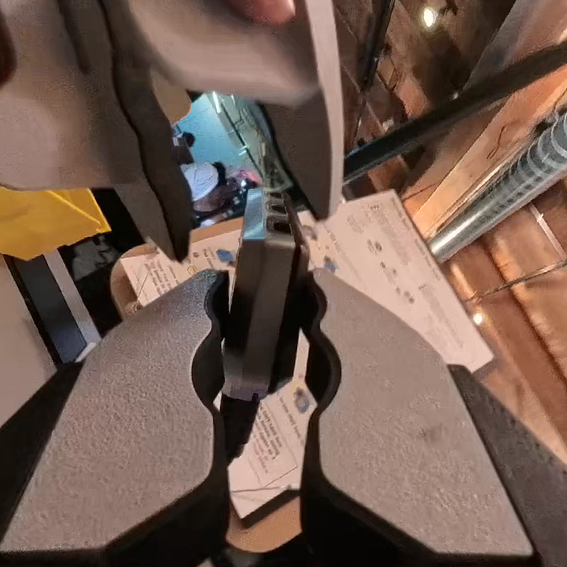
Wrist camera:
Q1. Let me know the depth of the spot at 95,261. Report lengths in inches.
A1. 92.2 in

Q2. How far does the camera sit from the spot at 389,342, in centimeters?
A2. 10.0 cm

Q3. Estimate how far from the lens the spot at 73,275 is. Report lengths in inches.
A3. 95.1 in

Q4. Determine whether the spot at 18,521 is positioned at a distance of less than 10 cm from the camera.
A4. Yep

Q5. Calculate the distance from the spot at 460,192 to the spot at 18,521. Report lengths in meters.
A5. 4.656 m

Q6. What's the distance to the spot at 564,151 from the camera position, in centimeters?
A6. 264.8 cm

